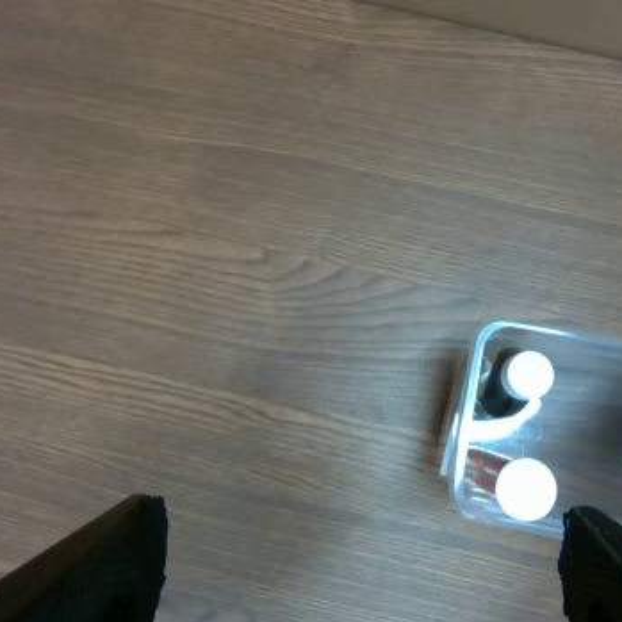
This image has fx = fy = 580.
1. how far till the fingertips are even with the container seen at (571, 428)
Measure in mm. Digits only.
320
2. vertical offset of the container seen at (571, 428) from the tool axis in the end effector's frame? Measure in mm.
down by 217
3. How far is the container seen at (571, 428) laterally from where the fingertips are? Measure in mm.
right by 172
